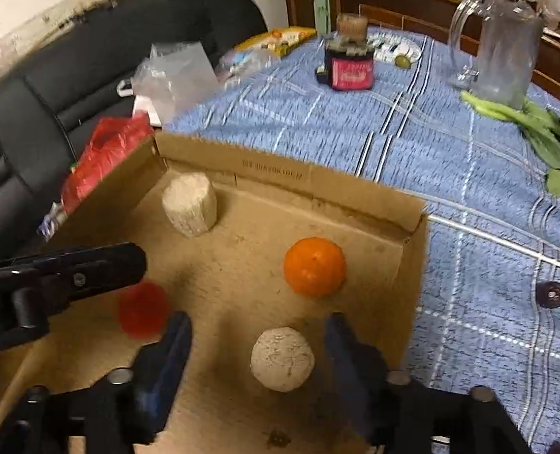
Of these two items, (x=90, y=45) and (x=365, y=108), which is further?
(x=90, y=45)

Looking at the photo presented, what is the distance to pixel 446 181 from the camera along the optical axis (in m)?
0.214

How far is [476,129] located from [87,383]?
40.1 centimetres

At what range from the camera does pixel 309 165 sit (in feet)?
0.587

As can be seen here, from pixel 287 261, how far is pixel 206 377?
0.074 metres

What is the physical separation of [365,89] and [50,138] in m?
0.862

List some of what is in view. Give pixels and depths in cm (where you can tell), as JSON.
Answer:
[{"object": "tomato", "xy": [143, 309], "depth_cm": 14.8}, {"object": "tablecloth", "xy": [482, 294], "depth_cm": 15.8}, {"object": "red jar", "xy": [349, 72], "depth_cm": 29.7}, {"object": "glass jug", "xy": [497, 48]}, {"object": "beige stubby fruit", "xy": [190, 204], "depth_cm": 17.4}, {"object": "beige round fruit", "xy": [282, 358], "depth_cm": 11.4}]

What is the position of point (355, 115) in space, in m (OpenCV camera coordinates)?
(0.073, -0.106, 0.269)

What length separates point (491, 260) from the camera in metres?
0.171

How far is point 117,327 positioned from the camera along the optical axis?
0.508 ft

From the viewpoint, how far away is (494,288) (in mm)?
159

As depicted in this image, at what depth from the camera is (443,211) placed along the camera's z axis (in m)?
0.199

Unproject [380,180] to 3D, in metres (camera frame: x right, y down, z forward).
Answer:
(0.077, -0.036, 0.220)

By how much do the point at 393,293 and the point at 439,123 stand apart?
0.205 meters

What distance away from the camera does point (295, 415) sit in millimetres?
126

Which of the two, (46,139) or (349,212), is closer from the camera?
(349,212)

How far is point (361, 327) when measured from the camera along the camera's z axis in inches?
6.02

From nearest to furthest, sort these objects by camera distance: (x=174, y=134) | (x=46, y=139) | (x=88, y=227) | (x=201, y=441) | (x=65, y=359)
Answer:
(x=201, y=441) → (x=65, y=359) → (x=88, y=227) → (x=174, y=134) → (x=46, y=139)
